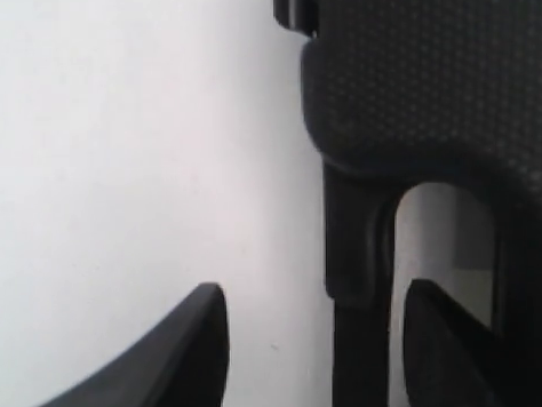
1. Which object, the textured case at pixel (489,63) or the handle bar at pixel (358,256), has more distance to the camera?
handle bar
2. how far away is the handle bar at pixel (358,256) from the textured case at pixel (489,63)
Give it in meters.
0.048
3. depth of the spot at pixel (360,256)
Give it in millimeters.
112
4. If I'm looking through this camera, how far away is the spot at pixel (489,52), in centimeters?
7.8
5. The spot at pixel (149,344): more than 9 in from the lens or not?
No.
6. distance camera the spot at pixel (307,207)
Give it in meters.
0.164
